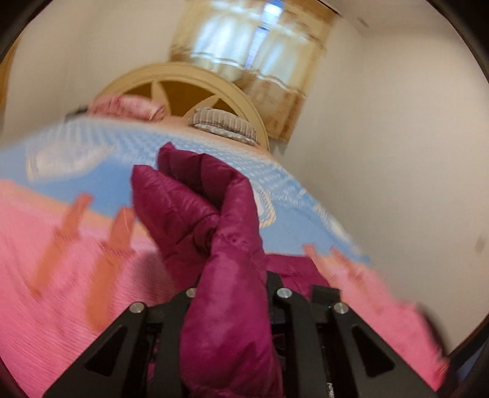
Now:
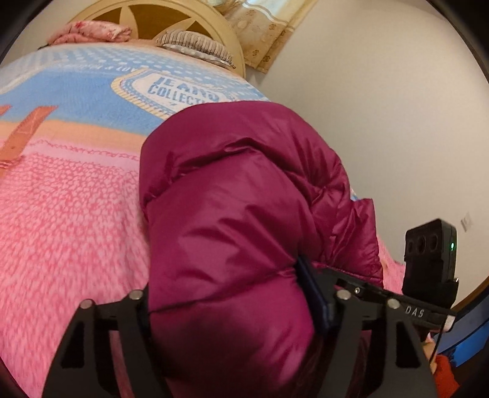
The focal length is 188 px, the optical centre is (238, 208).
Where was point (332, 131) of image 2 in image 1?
[353, 192]
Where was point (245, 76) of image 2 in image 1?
[270, 149]
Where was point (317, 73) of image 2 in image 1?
[333, 134]
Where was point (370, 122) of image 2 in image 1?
[385, 176]
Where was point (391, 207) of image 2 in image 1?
[412, 255]
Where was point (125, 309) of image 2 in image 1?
on the gripper
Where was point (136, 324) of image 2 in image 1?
on the gripper
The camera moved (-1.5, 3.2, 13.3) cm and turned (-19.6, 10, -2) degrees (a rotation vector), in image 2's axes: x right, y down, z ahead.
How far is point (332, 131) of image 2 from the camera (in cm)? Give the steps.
Match in image 1: (353, 192)
Lens distortion: too large to triangulate
Depth ~ 137.9 cm
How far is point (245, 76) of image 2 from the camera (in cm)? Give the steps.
Match in image 1: (270, 149)
Lens distortion: too large to triangulate
Depth ~ 151.5 cm
